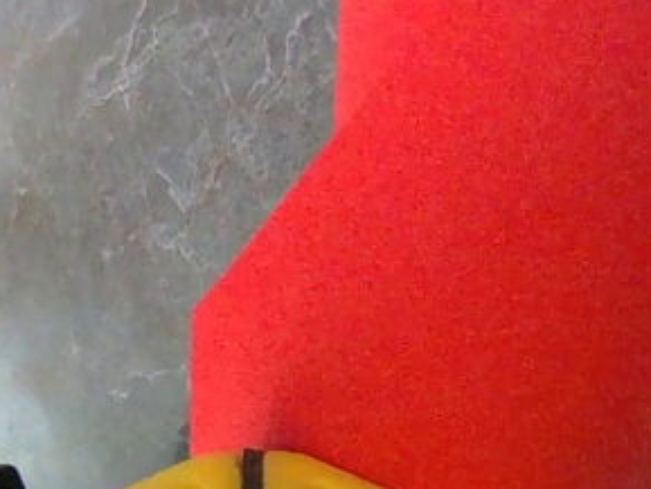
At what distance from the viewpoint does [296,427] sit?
0.290 feet

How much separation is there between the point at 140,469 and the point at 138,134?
0.241ft

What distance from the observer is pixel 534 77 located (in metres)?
0.06

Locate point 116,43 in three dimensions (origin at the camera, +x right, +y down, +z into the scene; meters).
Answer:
(-0.041, -0.039, 0.167)

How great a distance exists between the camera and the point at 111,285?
0.617 ft

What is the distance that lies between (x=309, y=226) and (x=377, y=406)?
0.056 ft

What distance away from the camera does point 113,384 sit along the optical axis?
0.20 m

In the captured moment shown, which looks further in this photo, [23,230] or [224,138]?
[23,230]

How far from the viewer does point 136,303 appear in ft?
0.58

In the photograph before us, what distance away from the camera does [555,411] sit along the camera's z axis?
0.228 ft

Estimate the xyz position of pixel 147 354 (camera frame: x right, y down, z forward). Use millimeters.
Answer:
(-36, 22, 176)

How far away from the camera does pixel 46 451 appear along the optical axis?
0.25m

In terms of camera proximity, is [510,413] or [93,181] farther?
[93,181]

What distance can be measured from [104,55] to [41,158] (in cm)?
5.4

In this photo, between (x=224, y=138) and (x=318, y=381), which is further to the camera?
(x=224, y=138)

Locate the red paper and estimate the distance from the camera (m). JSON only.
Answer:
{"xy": [611, 107], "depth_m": 0.060}

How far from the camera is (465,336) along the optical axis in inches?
2.84
